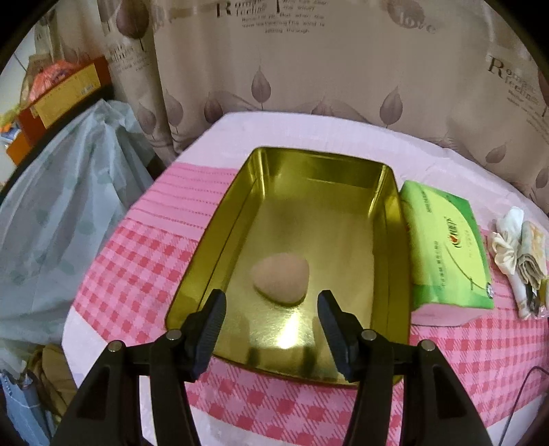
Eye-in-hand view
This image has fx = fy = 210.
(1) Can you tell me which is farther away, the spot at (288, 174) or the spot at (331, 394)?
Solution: The spot at (288, 174), by depth.
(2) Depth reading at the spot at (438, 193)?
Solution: Approximately 16.3 centimeters.
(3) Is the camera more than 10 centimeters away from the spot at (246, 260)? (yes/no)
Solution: Yes
